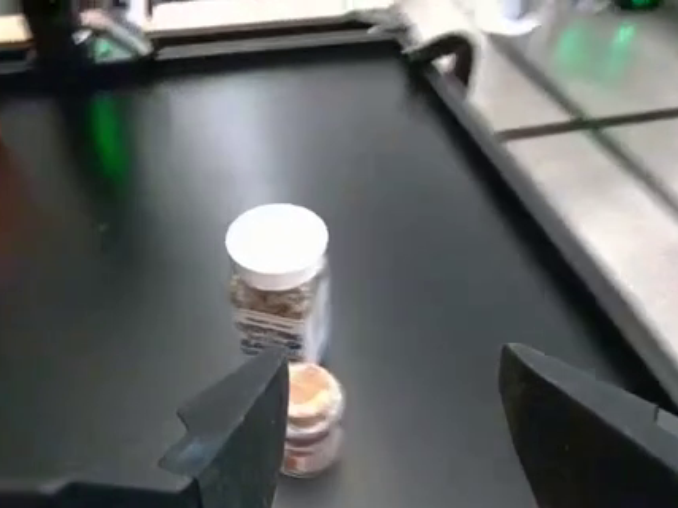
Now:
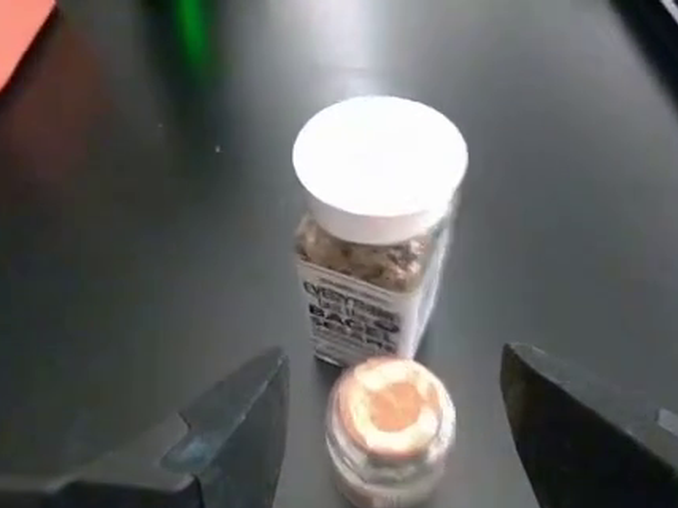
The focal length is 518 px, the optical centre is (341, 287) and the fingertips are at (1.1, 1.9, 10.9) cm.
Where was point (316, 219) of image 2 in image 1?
[243, 279]
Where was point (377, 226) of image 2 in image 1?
[280, 279]
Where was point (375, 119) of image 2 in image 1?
[272, 219]
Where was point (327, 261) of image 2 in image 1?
[252, 305]
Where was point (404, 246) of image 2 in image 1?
[297, 291]
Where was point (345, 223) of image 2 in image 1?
[261, 279]
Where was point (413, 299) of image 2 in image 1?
[307, 323]
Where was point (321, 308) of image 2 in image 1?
[248, 340]
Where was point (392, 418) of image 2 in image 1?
[301, 395]
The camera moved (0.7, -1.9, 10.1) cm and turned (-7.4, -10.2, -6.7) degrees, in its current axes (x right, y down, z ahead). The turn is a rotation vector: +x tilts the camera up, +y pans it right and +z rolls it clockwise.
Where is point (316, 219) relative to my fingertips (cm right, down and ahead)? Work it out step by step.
Same point in image 1: (243, 279)
Lens distortion: small
Without the rotation = (243, 279) rotated by (7.4, 10.2, 6.7) degrees = (341, 206)
Shift in x = 341 − 316 = 25 px
Pixels from centre = 341 − 341 = 0 px
Depth = (focal length × move right − pixels from centre × move ahead) ÷ shift = (518 × 0.7 − 0 × 10.1) ÷ 25 = (362.6 − 0) ÷ 25 = 362.6 ÷ 25 = 14.5 cm
Right of the camera = (x − centre x) × depth ÷ focal length = (316 − 341) × 14.5 ÷ 518 = -0.7 cm
Down from the camera = (y − centre y) × depth ÷ focal length = (219 − 287) × 14.5 ÷ 518 = -1.9 cm
Offset = (right, down, depth) − fingertips = (-0.7, -1.9, 14.5) − (1.1, 1.9, 10.9) = (-1.8, -3.8, 3.6) cm
Between the fingers? no
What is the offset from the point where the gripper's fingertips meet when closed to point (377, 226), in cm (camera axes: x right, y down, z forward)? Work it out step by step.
Same point in image 1: (280, 279)
Lens distortion: small
Without the rotation = (280, 279) rotated by (7.4, 10.2, 6.7) degrees = (378, 210)
Shift in y = 210 − 226 = -16 px
Pixels from centre = 210 − 287 = -77 px
Depth = (focal length × move down − pixels from centre × move ahead) ÷ shift = (518 × (-1.9) − (-77) × 10.1) ÷ (-16) = (-984.2 − (-777.7)) ÷ (-16) = -206.5 ÷ (-16) = 12.9 cm
Right of the camera = (x − centre x) × depth ÷ focal length = (377 − 341) × 12.9 ÷ 518 = 0.9 cm
Down from the camera = (y − centre y) × depth ÷ focal length = (226 − 287) × 12.9 ÷ 518 = -1.5 cm
Offset = (right, down, depth) − fingertips = (0.9, -1.5, 12.9) − (1.1, 1.9, 10.9) = (-0.2, -3.4, 2.0) cm
Between the fingers? no
